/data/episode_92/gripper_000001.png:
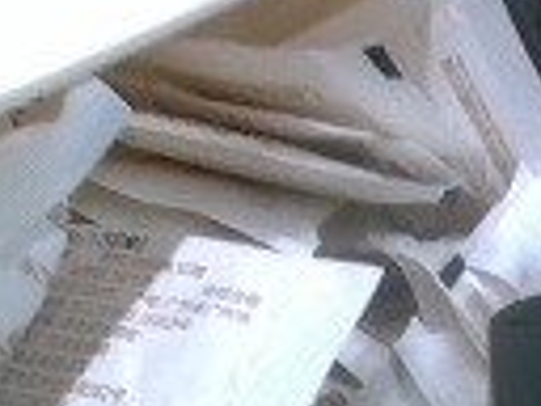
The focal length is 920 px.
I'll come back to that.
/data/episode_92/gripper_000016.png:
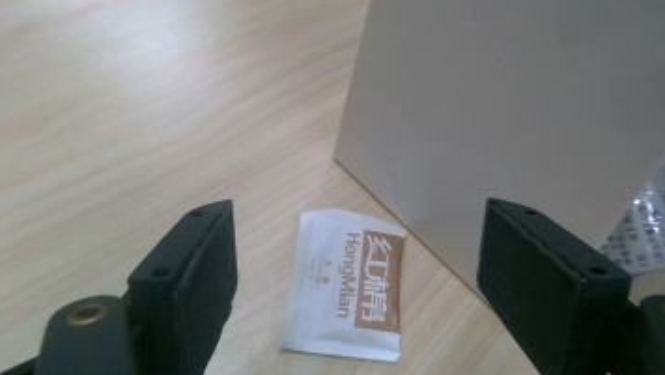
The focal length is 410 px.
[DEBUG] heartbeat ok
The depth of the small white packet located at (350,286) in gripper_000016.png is 0.172 metres.
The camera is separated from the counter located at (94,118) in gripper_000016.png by 0.206 metres.
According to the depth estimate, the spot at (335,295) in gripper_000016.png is 0.170 metres from the camera.
